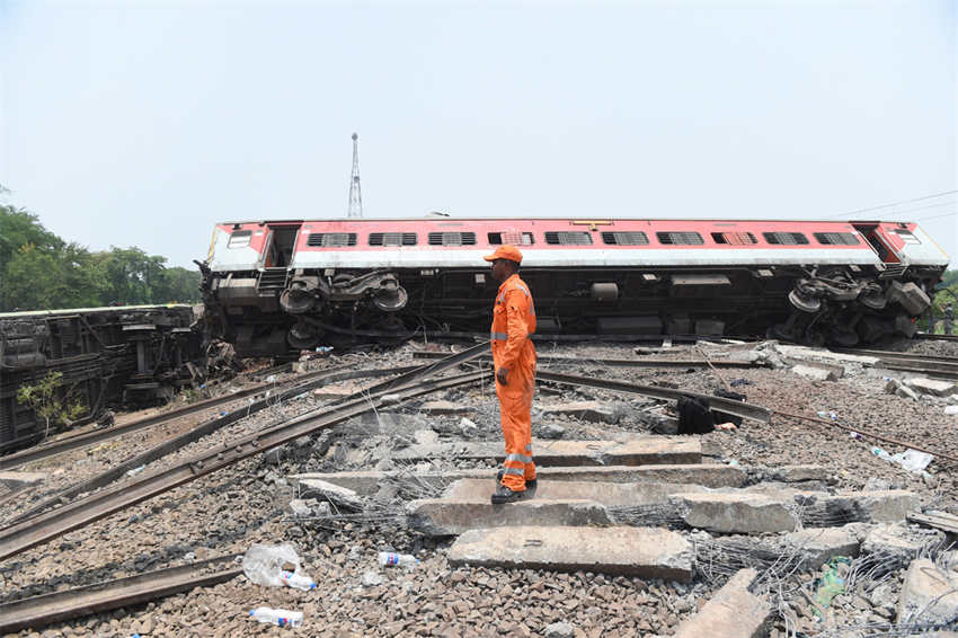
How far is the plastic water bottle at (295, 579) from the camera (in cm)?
249.4
